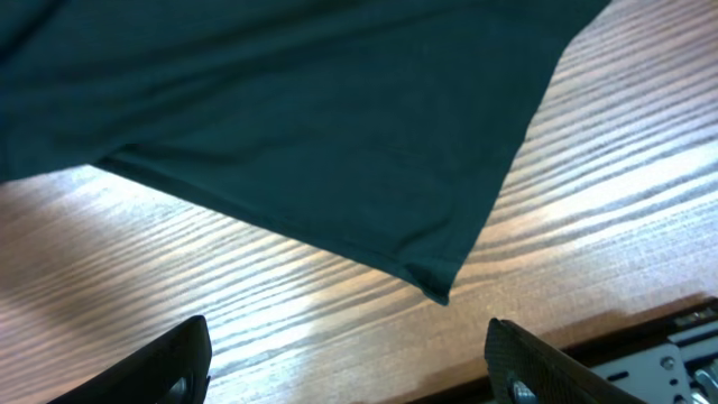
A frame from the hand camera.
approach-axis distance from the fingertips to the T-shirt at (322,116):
17.0 cm
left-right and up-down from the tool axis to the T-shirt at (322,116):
2.3 cm left / 2.2 cm up
